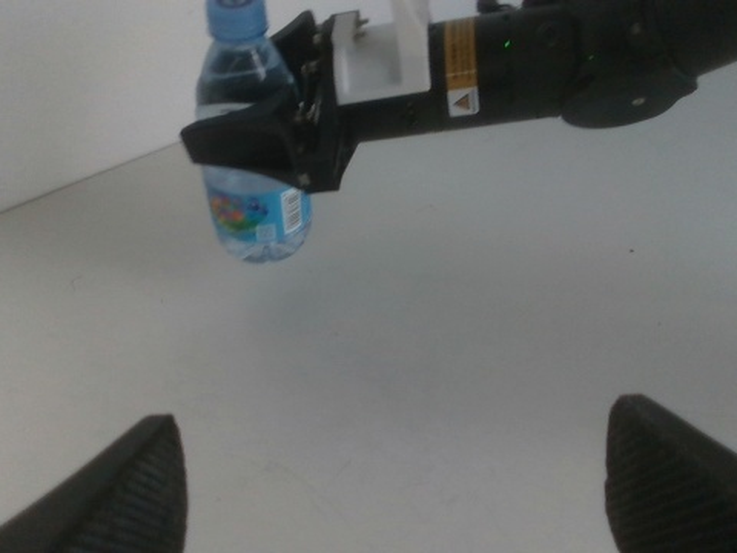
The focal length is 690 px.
point (404, 51) vs point (269, 394), which is further away Point (269, 394)
Now determine: point (556, 240) or point (224, 134), which is farther from the camera? Point (556, 240)
Of the two, point (22, 361) and point (711, 421), which one is farther back? Point (22, 361)
What is the direct line distance between point (22, 361) and point (556, 240)? Roughly 39.3 centimeters
Judging from the image, how far is point (404, 51) from point (711, 421)? Roughly 27.7 centimeters
how far away is point (412, 406) from the camera in this shot Roughly 43.4 centimeters
I'm wondering how far point (224, 134) is from point (412, 406). Roughly 20.0 centimeters
